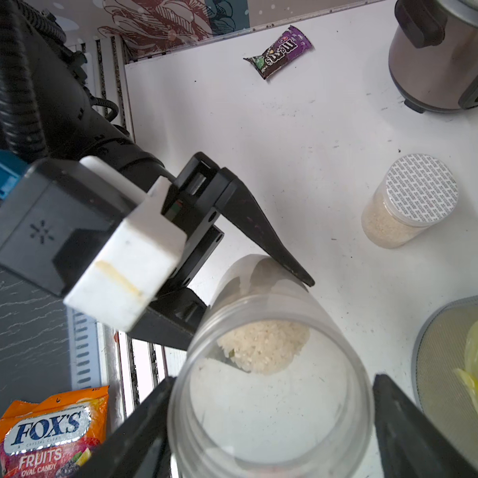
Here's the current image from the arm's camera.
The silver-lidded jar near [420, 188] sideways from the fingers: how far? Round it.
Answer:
17 cm right
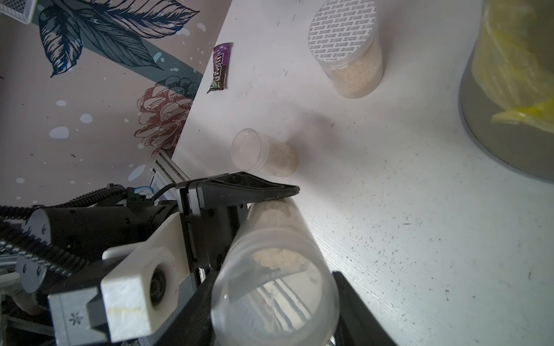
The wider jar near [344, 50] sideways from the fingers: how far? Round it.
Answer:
8 cm right
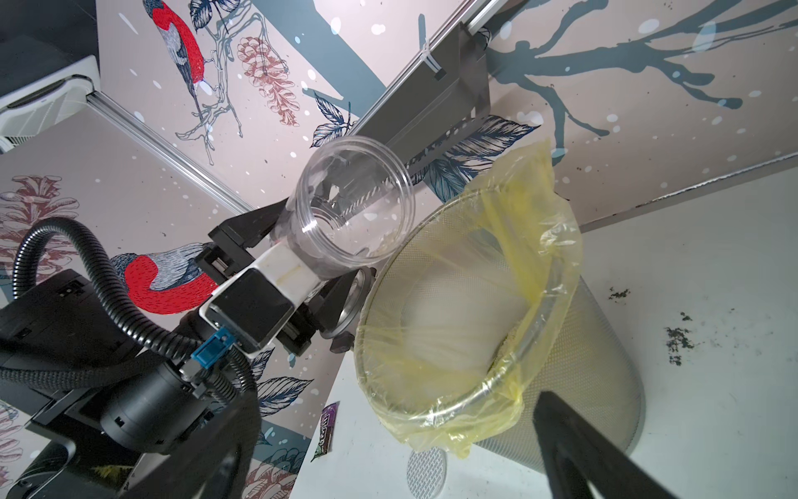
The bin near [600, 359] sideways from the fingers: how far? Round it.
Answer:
20 cm right
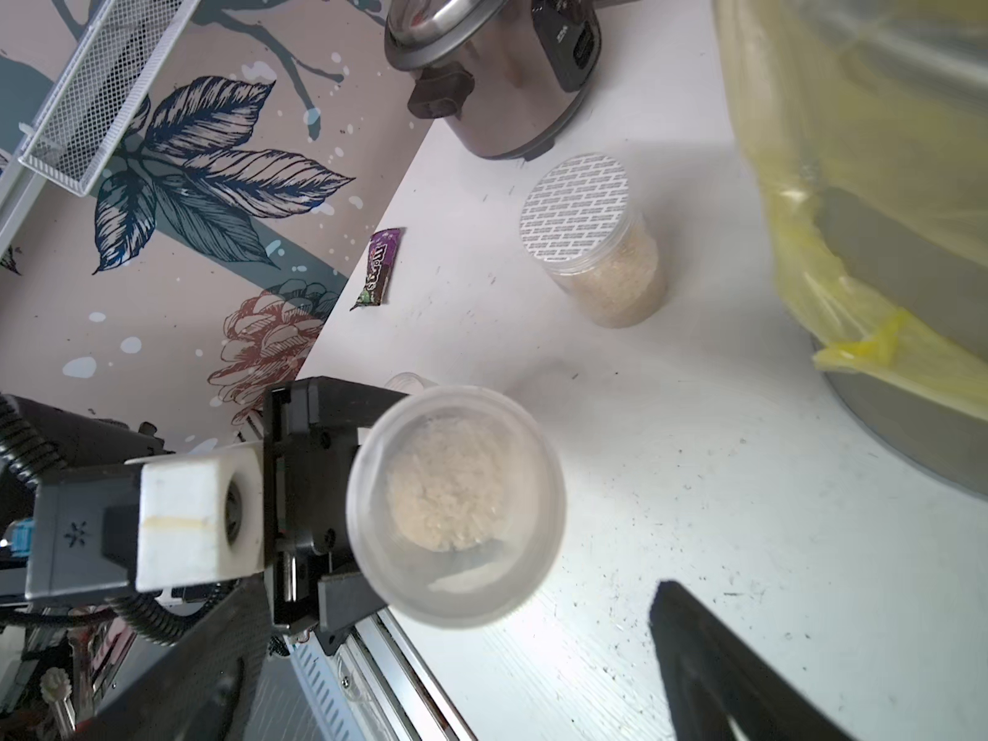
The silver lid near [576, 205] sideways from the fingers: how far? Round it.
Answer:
8 cm right
